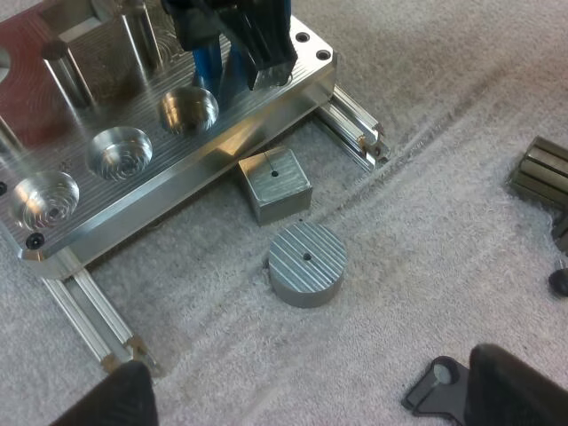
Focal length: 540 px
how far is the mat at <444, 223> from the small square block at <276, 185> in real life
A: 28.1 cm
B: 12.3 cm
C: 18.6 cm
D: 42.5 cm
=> B
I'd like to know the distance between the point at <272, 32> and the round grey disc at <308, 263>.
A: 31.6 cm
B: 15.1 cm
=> B
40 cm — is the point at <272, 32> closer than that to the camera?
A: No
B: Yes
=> B
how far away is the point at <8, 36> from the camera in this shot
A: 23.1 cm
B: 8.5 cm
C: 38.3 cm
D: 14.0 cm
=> C
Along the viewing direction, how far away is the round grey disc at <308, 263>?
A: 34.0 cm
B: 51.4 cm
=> A
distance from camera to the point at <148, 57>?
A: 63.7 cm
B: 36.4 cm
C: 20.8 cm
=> B
